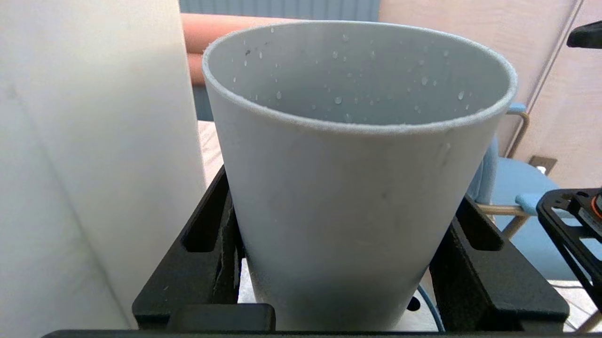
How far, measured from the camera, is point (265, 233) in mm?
82

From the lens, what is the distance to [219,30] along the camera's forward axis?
942 mm

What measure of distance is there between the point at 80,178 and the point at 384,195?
0.083 metres

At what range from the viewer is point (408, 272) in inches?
3.39

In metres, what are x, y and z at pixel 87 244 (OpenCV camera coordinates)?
(-0.066, 0.022, 0.094)

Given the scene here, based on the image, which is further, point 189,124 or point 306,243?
point 189,124

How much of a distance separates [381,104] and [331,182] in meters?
0.075

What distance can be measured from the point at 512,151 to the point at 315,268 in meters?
1.240

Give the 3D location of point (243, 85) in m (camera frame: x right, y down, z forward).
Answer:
(-0.020, -0.030, 0.105)

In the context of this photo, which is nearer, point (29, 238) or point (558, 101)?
point (29, 238)

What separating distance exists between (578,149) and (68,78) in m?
1.428

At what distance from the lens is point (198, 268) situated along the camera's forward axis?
3.21 inches

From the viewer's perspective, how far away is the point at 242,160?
71mm

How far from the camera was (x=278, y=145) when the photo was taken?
0.198ft

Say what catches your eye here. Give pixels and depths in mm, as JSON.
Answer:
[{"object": "cup", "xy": [357, 187], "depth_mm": 62}]

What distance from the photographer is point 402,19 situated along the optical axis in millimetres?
941

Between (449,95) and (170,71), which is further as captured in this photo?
(170,71)

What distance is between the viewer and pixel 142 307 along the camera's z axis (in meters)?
0.071
